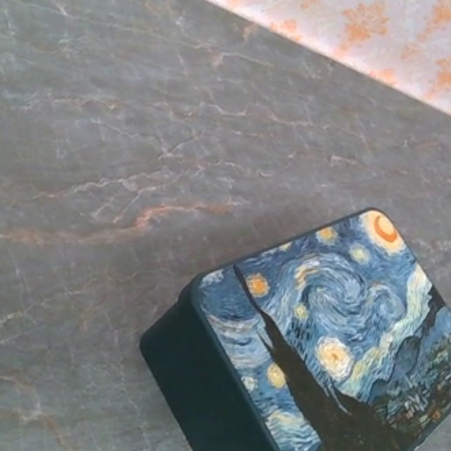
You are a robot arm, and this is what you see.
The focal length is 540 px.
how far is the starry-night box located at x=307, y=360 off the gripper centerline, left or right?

0.038 meters right

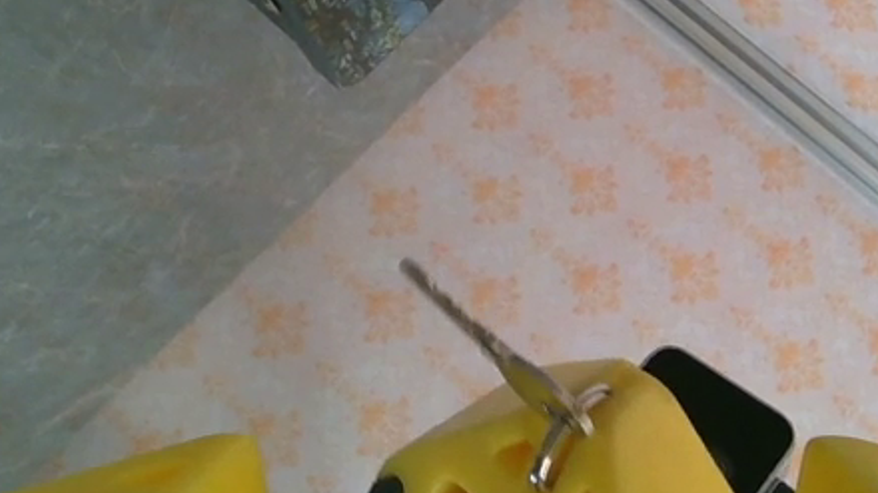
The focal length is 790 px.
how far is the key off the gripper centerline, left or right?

0.003 meters right

